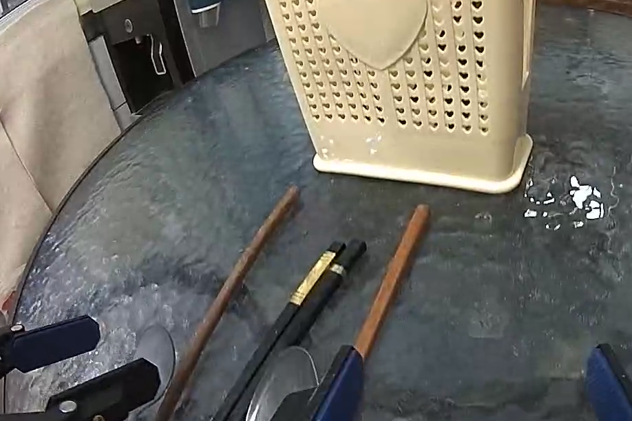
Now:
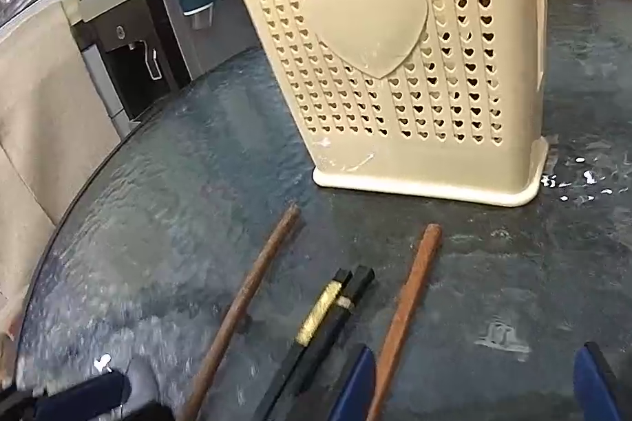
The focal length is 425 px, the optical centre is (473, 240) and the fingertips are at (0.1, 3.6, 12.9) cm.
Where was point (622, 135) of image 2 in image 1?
[603, 136]
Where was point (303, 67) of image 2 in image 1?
[312, 58]
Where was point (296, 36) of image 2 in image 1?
[308, 28]
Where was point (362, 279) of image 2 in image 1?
[355, 250]
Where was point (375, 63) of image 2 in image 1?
[378, 56]
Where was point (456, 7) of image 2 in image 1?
[452, 8]
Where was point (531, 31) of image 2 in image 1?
[518, 34]
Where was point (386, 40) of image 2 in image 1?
[389, 35]
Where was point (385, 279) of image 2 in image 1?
[375, 253]
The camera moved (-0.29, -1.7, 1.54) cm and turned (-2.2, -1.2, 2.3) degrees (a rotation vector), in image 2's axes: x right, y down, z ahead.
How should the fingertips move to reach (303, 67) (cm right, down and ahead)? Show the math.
In image 1: (312, 58)
Lens distortion: too large to triangulate
Estimated depth ≈ 18.1 cm
Right of the camera ≈ -8.2 cm
Down from the camera ≈ -8.3 cm
Offset = (right, down, depth) - fingertips = (-8.2, -8.3, 18.1) - (0.1, 3.6, 12.9) = (-8.3, -11.9, 5.2) cm
Between the fingers? no
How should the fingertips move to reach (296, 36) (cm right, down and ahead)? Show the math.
In image 1: (308, 28)
Lens distortion: too large to triangulate
Estimated depth ≈ 16.7 cm
Right of the camera ≈ -8.2 cm
Down from the camera ≈ -9.4 cm
Offset = (right, down, depth) - fingertips = (-8.2, -9.4, 16.7) - (0.1, 3.6, 12.9) = (-8.3, -13.0, 3.8) cm
Between the fingers? no
